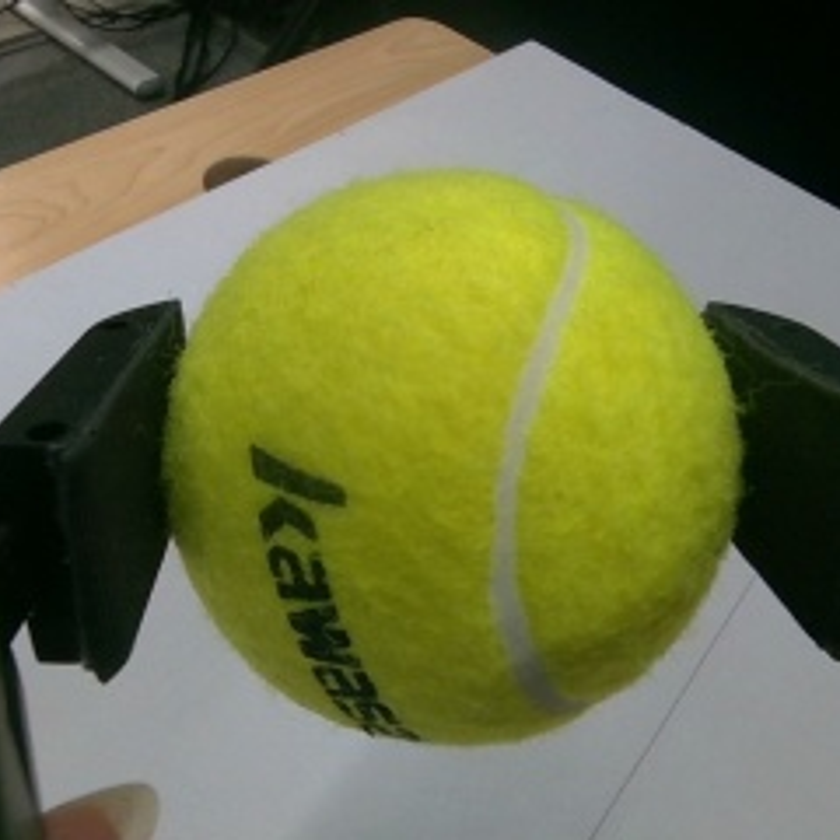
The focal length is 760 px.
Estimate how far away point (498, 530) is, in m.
0.072
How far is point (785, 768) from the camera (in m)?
0.241
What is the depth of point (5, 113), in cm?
148.4
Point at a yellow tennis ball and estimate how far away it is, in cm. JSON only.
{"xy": [456, 446], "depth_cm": 7.1}
